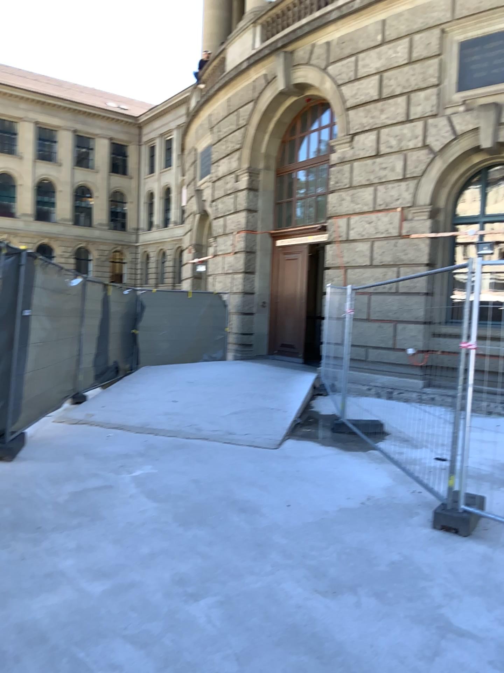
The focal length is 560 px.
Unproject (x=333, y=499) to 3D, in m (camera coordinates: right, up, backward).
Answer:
(0.66, -1.35, -4.56)

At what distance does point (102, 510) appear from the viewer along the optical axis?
402 centimetres

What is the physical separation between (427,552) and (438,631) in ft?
3.16

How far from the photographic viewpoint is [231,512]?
411cm

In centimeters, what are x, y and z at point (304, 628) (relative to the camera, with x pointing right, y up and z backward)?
(24, -139, -264)

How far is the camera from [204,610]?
9.04 feet

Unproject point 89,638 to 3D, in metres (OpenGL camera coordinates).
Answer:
(-0.72, -1.34, -2.47)

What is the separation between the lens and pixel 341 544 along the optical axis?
3.67 meters

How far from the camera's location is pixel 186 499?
4.34 m

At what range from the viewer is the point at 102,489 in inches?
176

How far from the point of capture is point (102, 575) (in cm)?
304

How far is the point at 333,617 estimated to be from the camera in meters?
2.75

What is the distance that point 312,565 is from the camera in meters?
3.33

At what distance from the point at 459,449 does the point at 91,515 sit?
2692 millimetres
